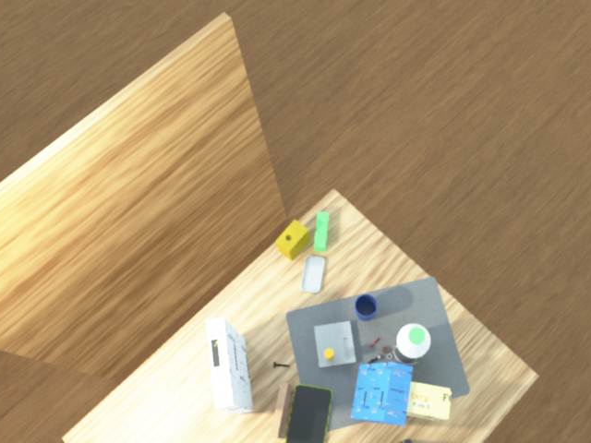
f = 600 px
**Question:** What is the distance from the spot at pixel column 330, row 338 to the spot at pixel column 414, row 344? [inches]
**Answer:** 8.2

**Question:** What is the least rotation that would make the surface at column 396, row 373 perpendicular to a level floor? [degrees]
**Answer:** 65

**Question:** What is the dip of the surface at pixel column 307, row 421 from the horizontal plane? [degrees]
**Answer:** 0

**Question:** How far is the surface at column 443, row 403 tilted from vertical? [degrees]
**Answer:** 90

